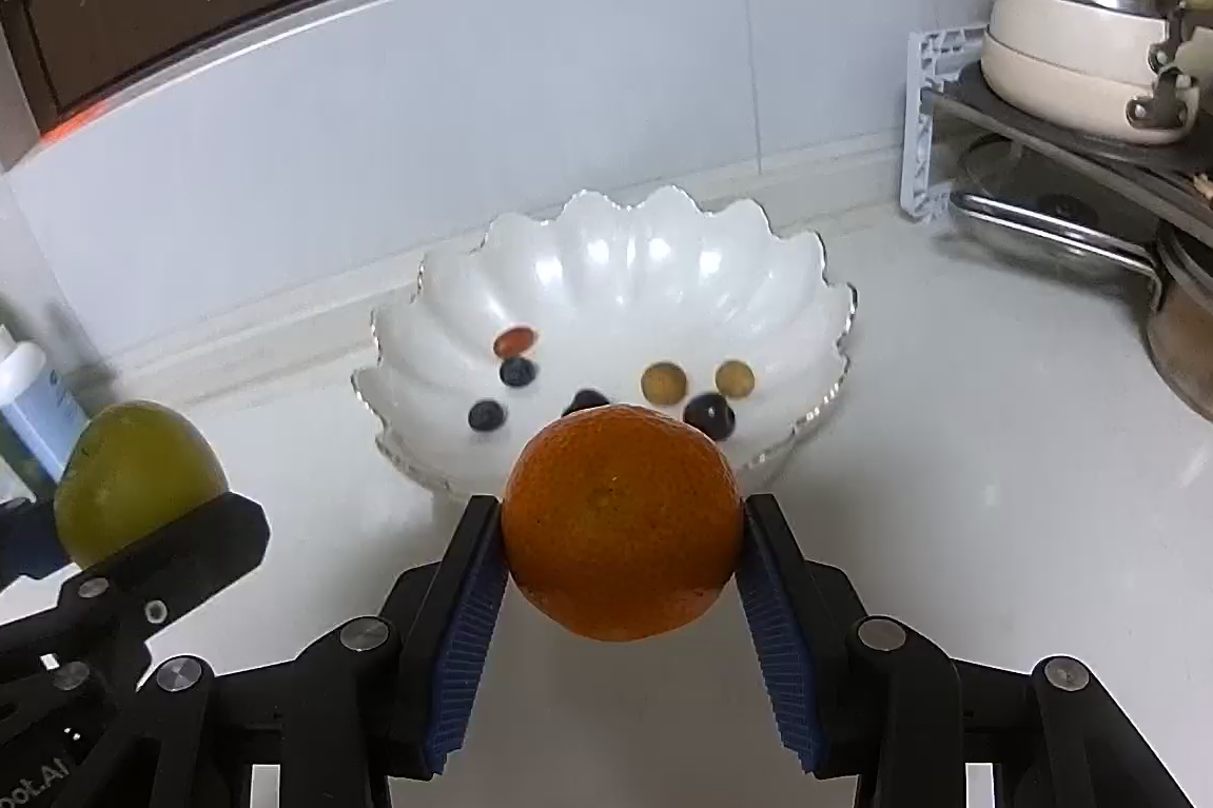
- If the orange seen at x=623, y=524 is pushed straight away from the apple seen at x=138, y=492, which way does the orange seen at x=623, y=524 slide in the image, right or left?
A: right
B: left
- A: right
- If someone pokes the left side of the orange seen at x=623, y=524 from the camera's perspective, does it slide farther or closer with respect to the apple seen at x=138, y=492?
A: farther
B: closer
- A: farther
